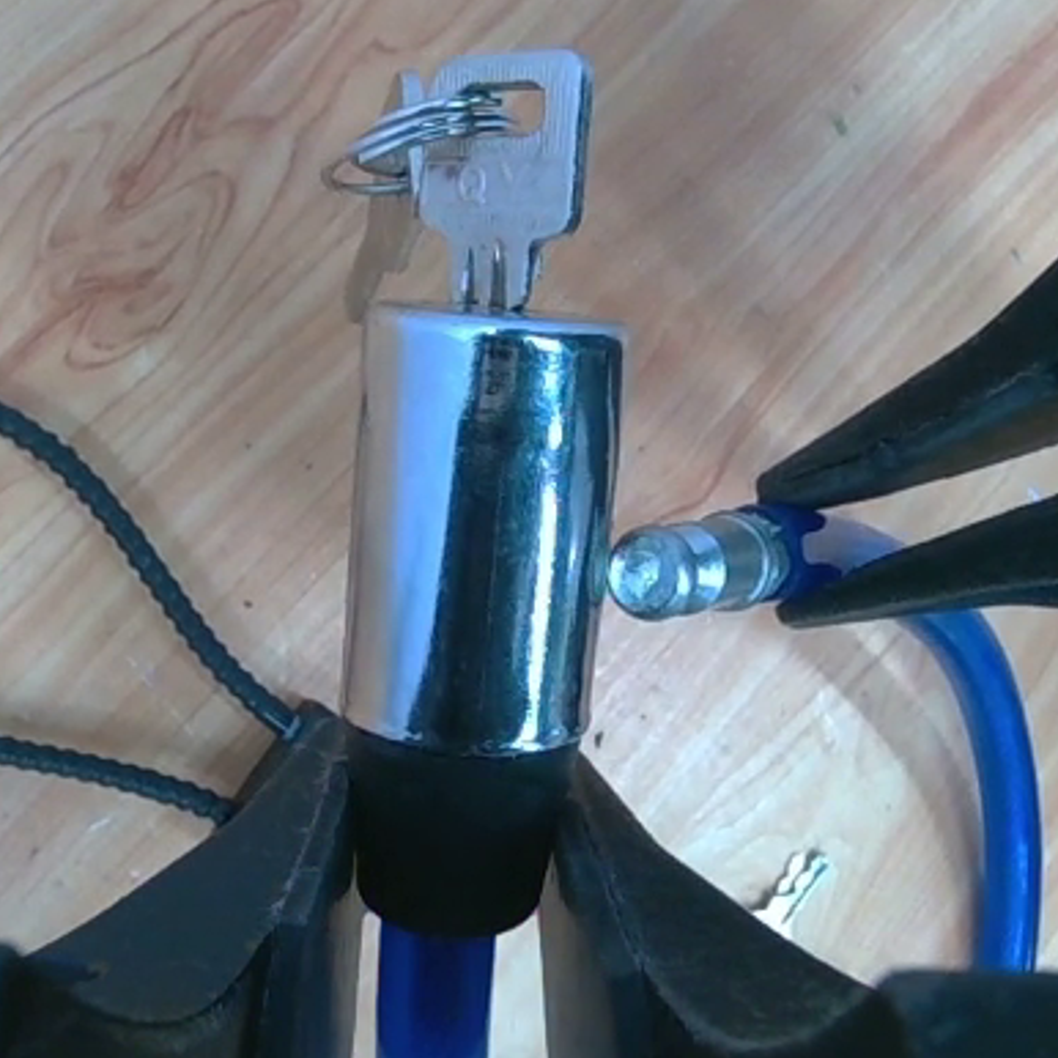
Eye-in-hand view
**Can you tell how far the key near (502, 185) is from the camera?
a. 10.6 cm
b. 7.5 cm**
a. 10.6 cm

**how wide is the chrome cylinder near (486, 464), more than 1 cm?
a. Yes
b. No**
a. Yes

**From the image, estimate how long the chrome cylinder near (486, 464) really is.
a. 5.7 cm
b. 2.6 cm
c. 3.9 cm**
c. 3.9 cm

